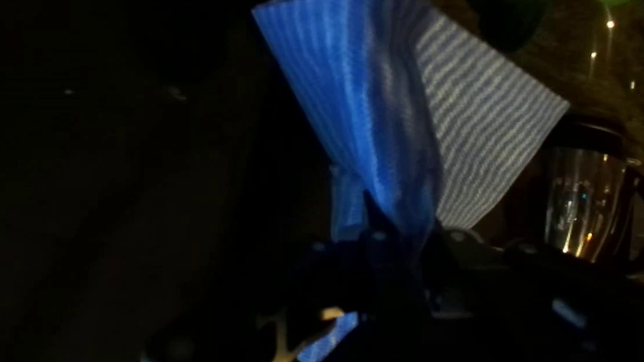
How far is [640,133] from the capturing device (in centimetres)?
65.5

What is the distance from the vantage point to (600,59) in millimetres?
507

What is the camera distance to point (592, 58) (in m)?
0.507

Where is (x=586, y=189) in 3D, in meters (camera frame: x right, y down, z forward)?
(0.411, 0.013, 0.670)

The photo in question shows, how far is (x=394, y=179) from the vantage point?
0.136 meters

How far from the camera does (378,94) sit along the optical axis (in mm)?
136

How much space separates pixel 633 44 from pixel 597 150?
0.229 m

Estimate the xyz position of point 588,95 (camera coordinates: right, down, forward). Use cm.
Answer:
(36.4, -11.8, 58.6)

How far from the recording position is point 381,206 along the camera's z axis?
13.6 cm

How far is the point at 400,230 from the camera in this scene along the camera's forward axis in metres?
0.133

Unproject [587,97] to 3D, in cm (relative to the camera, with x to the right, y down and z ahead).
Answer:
(36.5, -11.5, 59.0)

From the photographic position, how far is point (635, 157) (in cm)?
73.0

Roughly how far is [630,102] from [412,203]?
599 millimetres

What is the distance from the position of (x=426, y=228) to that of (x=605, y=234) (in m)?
0.683

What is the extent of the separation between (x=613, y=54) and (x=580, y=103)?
0.413 feet

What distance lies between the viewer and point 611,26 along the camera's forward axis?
17.78 inches
